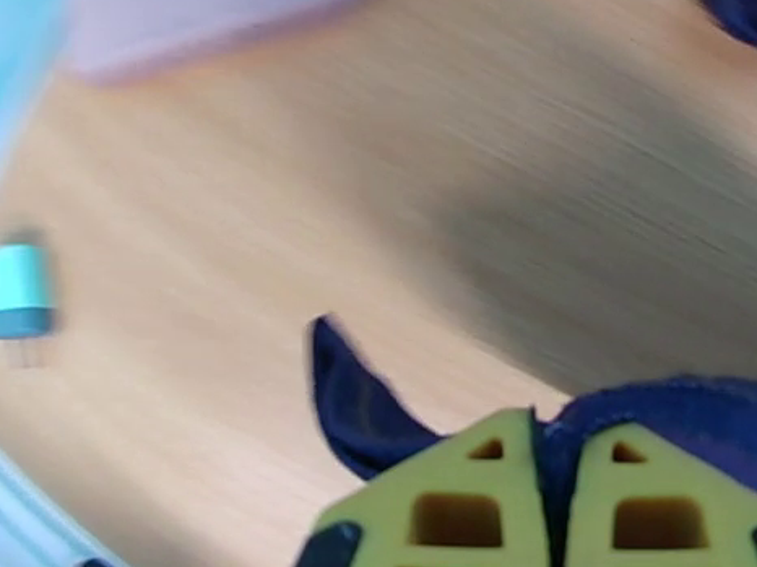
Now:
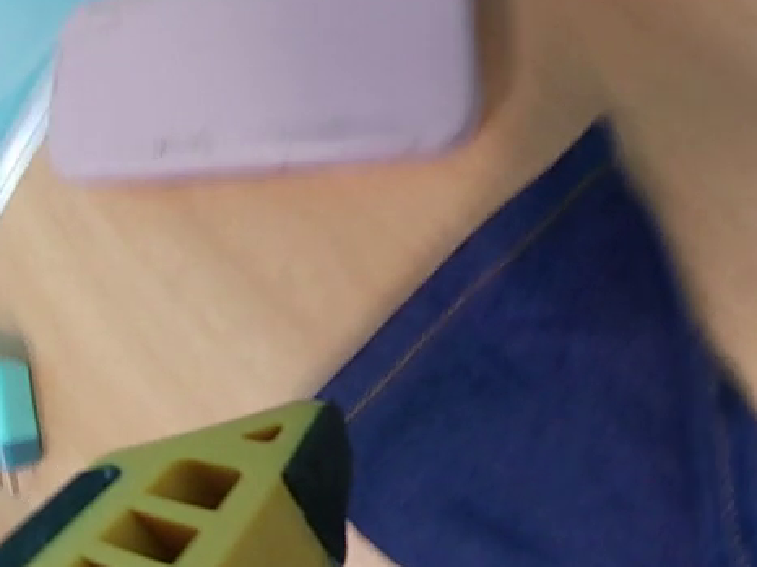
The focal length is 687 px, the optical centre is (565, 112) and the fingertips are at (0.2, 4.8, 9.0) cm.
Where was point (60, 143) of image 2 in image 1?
[82, 51]
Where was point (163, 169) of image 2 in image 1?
[161, 47]
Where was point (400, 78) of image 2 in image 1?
out of view
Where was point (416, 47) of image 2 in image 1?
out of view
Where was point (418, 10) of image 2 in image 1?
out of view
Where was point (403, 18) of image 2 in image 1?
out of view
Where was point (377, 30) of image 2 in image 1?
out of view
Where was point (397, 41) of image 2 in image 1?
out of view
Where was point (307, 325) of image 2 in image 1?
[262, 146]
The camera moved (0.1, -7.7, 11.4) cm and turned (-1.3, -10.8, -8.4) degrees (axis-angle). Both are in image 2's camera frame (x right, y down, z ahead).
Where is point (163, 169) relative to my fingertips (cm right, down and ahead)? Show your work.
Same point in image 1: (161, 47)
Lens distortion: too large to triangulate
Depth ~ 18.7 cm
Right of the camera ~ -12.7 cm
Down from the camera ~ 1.8 cm
From the fingertips = (right, down, depth) - fingertips = (-12.7, 1.8, 18.7) - (0.2, 4.8, 9.0) = (-12.9, -3.0, 9.7) cm
Between the fingers? no
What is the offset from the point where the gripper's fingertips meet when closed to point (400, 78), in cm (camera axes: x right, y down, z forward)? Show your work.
Same point in image 1: out of view, so can't triangulate
Depth ~ 19.2 cm
Right of the camera = (x - centre x) * depth / focal length = (400 - 565) * 19.2 / 687 = -4.6 cm
Down from the camera = (y - centre y) * depth / focal length = (78 - 112) * 19.2 / 687 = -1.0 cm
From the fingertips = (right, down, depth) - fingertips = (-4.6, -1.0, 19.2) - (0.2, 4.8, 9.0) = (-4.8, -5.8, 10.2) cm
Between the fingers? no
